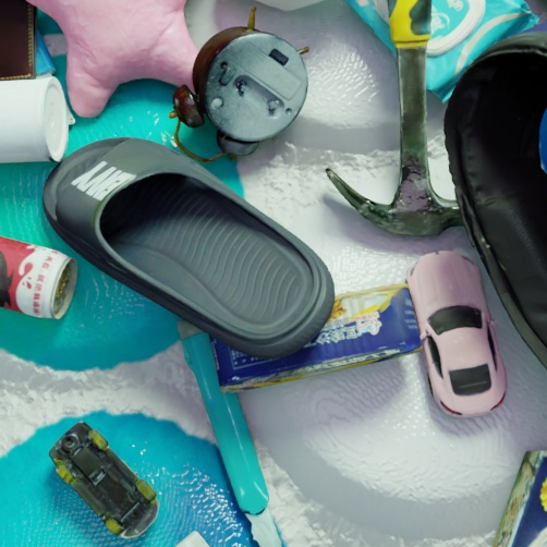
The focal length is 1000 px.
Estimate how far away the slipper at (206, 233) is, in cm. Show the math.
Opposite edges: (55, 165), (324, 325)
Actual size across the view ~ 22.3 cm
Apparent size = sqrt((324 - 55)**2 + (325 - 165)**2) = 313 px
Depth = focal length * actual size / apparent size = 1000 * 22.3 / 313 = 71.2 cm
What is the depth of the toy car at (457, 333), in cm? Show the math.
Opposite edges: (435, 252), (477, 416)
Actual size across the view ~ 12.2 cm
Apparent size = sqrt((477 - 435)**2 + (416 - 252)**2) = 169 px
Depth = focal length * actual size / apparent size = 1000 * 12.2 / 169 = 72.2 cm
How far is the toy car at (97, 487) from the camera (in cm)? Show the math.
Opposite edges: (60, 438), (148, 528)
Actual size across the view ~ 9.2 cm
Apparent size = sqrt((148 - 60)**2 + (528 - 438)**2) = 126 px
Depth = focal length * actual size / apparent size = 1000 * 9.2 / 126 = 73.0 cm
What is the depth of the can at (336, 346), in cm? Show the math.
Opposite edges: (215, 361), (416, 317)
Actual size across the view ~ 14.6 cm
Apparent size = sqrt((416 - 215)**2 + (361 - 317)**2) = 206 px
Depth = focal length * actual size / apparent size = 1000 * 14.6 / 206 = 70.9 cm
